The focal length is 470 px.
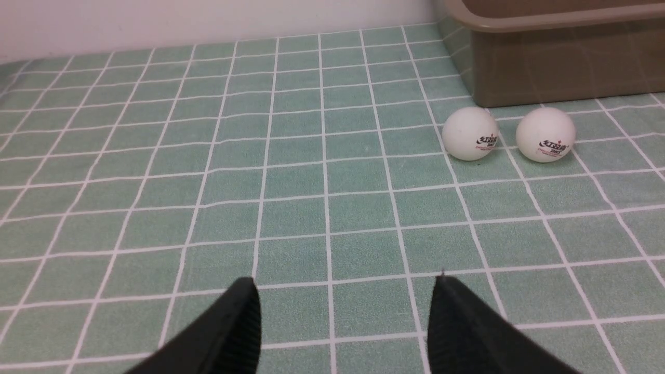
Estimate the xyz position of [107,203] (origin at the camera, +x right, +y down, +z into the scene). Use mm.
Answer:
(-171, 8, 355)

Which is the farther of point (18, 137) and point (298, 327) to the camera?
point (18, 137)

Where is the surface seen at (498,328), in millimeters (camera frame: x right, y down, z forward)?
(31, 26, 89)

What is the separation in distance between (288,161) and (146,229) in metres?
0.118

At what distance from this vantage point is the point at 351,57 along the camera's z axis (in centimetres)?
50.1

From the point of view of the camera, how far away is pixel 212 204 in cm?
34.6

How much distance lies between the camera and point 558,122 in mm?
332

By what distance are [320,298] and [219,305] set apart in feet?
0.610

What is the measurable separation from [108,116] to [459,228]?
1.119ft

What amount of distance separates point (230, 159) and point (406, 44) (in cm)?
24.9

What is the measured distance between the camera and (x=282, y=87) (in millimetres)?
468

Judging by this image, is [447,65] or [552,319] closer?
[552,319]

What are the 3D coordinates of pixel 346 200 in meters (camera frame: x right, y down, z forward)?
(0.009, 0.005, 0.339)

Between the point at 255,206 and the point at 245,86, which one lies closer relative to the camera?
the point at 255,206

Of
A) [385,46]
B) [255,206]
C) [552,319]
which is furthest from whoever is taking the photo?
[385,46]

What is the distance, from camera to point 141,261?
0.310 metres

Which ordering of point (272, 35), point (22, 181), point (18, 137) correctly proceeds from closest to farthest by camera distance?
point (22, 181) < point (18, 137) < point (272, 35)

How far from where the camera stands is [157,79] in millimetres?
496

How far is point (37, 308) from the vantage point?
0.944 ft

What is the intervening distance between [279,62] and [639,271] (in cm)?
38.1

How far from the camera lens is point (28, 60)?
55.0 cm

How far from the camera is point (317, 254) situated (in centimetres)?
30.4

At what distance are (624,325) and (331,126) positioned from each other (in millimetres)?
259
